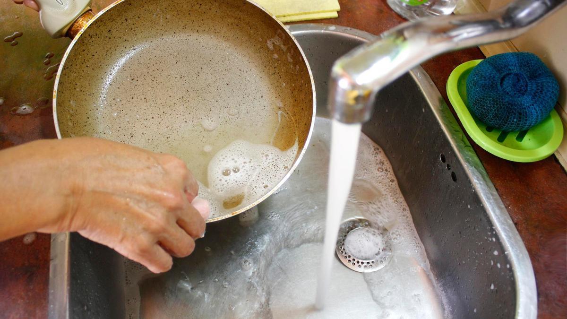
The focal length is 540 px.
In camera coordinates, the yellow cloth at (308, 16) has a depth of 67.2 cm.
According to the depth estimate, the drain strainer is 62.7 cm from the camera.
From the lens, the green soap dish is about 55.2 cm away.
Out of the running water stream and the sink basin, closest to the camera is the running water stream.
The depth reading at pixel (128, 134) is 57.3 cm.
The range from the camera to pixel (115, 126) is 57.1 cm.
